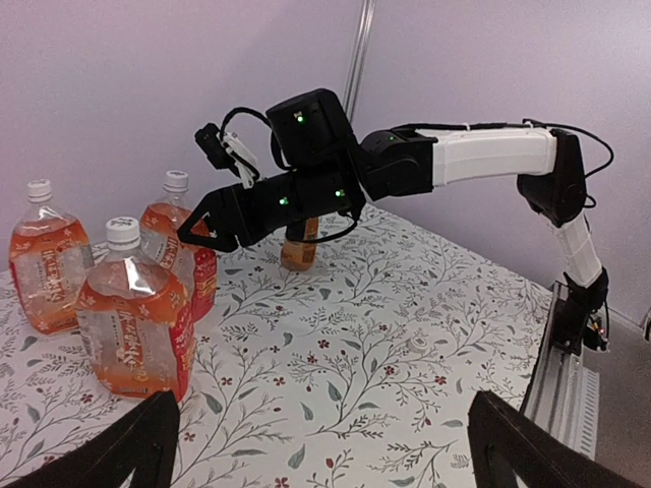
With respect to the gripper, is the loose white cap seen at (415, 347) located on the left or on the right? Right
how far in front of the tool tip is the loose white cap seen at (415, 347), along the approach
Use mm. About 296 mm
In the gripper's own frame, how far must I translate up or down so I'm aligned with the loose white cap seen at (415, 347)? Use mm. 254 mm down
